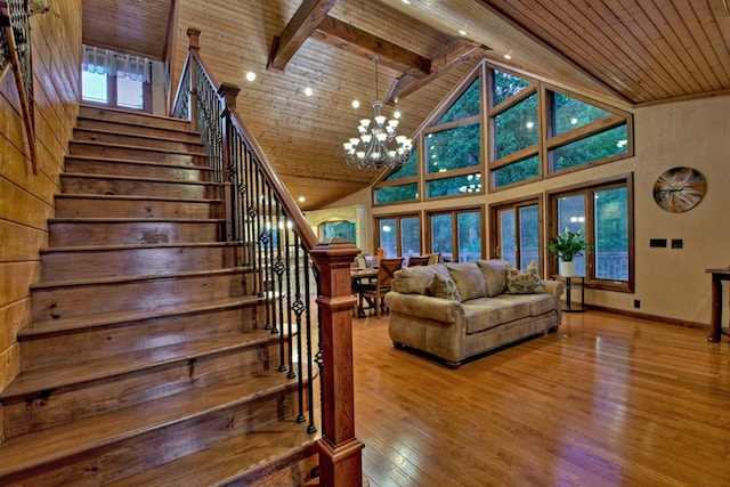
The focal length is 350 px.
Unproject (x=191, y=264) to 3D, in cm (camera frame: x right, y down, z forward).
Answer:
(-111, 13, 224)

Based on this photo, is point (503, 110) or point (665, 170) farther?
point (503, 110)

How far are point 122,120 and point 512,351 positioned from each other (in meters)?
4.56

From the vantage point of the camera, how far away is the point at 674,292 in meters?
4.48

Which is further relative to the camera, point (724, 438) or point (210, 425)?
point (724, 438)

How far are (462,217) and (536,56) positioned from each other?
448cm

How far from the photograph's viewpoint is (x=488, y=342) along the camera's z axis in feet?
11.3

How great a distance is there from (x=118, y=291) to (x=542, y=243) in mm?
6277

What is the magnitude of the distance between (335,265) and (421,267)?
2661 mm

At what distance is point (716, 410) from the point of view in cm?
229

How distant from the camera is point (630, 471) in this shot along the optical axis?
174 centimetres

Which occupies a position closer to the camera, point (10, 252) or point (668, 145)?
point (10, 252)

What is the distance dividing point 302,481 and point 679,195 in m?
5.36

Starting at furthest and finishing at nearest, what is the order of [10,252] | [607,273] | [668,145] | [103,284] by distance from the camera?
[607,273]
[668,145]
[103,284]
[10,252]

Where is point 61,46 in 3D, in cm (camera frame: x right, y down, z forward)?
(-222, -144, 256)

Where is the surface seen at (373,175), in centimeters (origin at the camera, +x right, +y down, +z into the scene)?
(23, -184, 946)

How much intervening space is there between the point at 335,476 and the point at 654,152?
5.52 metres

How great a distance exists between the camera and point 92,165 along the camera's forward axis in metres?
2.65

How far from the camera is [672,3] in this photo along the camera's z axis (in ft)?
7.86

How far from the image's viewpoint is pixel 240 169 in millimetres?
2518

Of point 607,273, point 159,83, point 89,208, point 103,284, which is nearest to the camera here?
point 103,284

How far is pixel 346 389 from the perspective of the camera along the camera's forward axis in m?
1.50

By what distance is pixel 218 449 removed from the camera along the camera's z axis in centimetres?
144
